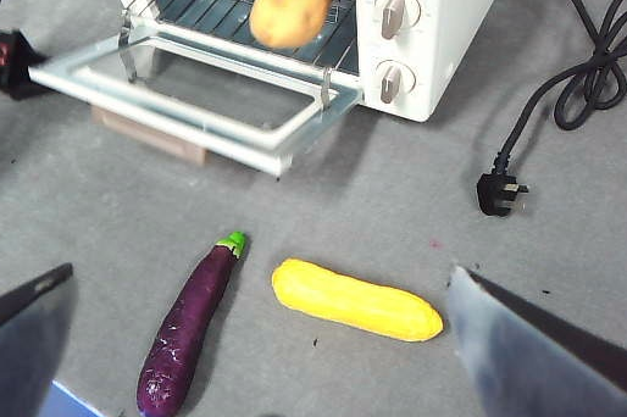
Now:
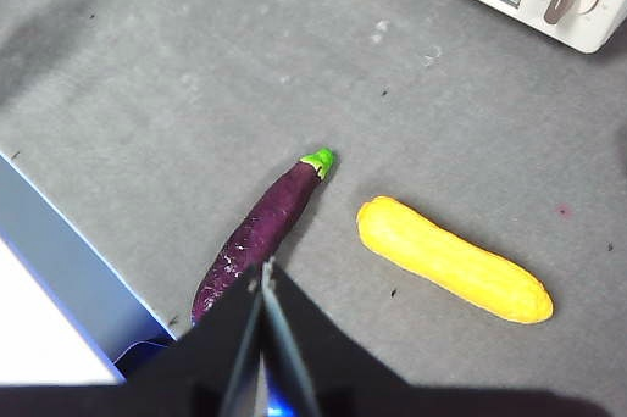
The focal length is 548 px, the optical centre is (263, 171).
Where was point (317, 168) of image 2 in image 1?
[231, 248]
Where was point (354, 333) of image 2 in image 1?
[288, 386]
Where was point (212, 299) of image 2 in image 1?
[154, 380]
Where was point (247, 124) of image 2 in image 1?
[165, 226]
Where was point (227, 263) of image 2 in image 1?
[163, 345]
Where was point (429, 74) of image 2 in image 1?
[311, 159]
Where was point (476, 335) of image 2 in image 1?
[389, 362]
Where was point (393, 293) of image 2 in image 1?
[315, 342]
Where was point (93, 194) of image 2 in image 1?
hidden
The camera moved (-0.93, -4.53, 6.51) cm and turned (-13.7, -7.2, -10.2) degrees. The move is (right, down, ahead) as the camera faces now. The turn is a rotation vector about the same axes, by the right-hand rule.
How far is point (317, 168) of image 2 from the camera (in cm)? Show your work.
Same point in image 1: (231, 248)
Lens distortion: small
Corrected for the turn = (231, 248) rotated by (13.7, 7.2, 10.2) degrees = (299, 116)
Disparity in y = 116 - 168 = -52 px
Pixels from centre = 116 - 171 = -55 px
Depth = (focal length × move down - pixels from centre × move ahead) / disparity = (548 × (-4.53) - (-55) × 6.51) / (-52) = (-2482.44 - (-358.05)) / (-52) = -2124.39 / (-52) = 40.9 cm
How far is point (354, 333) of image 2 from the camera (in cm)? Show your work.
Same point in image 1: (288, 386)
Lens distortion: small
Corrected for the turn = (288, 386) rotated by (13.7, 7.2, 10.2) degrees = (329, 254)
Disparity in y = 254 - 333 = -79 px
Pixels from centre = 254 - 171 = 83 px
Depth = (focal length × move down - pixels from centre × move ahead) / disparity = (548 × (-4.53) - 83 × 6.51) / (-79) = (-2482.44 - 540.33) / (-79) = -3022.77 / (-79) = 38.3 cm
